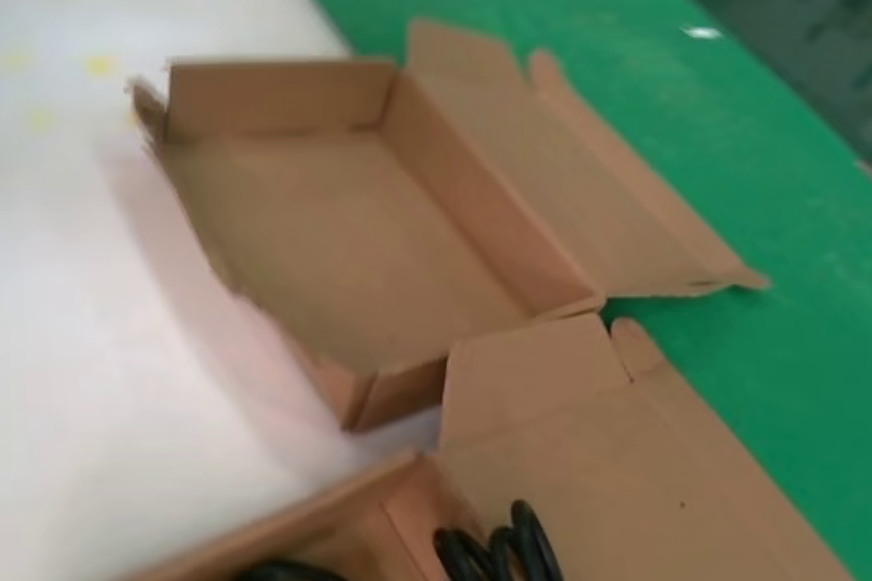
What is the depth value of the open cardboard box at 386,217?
491 mm

